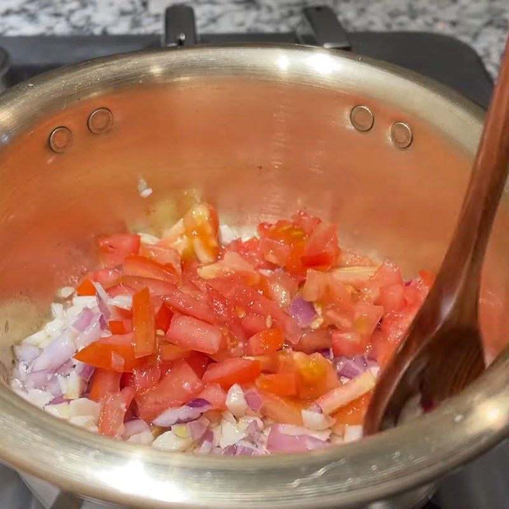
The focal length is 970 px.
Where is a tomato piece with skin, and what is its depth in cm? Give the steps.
Position in the image: (111, 354)
Edge pixels: (74, 354), (142, 359)
Apparent span = √((142 - 74)² + (359 - 354)²) = 68 px
True span ≈ 2.4 cm
Depth = focal length · true span / apparent span = 970 · 2.4 / 68 = 34.2 cm
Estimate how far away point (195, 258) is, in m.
0.418
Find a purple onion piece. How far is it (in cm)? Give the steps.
Position in the image: (182, 414)
Edge pixels: (153, 423), (211, 404)
Apparent span = √((211 - 153)² + (423 - 404)²) = 61 px
True span ≈ 2.2 cm
Depth = focal length · true span / apparent span = 970 · 2.2 / 61 = 35.0 cm
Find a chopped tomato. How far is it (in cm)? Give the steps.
Position in the image: (143, 324)
Edge pixels: (142, 289), (144, 356)
Apparent span = √((144 - 142)² + (356 - 289)²) = 67 px
True span ≈ 2.4 cm
Depth = focal length · true span / apparent span = 970 · 2.4 / 67 = 34.7 cm
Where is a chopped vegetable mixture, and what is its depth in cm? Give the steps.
Position in the image: (221, 340)
Edge pixels: (17, 362), (411, 317)
Apparent span = √((411 - 17)² + (362 - 317)²) = 397 px
True span ≈ 15.1 cm
Depth = focal length · true span / apparent span = 970 · 15.1 / 397 = 36.9 cm
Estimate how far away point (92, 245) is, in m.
0.412
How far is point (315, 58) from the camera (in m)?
0.385
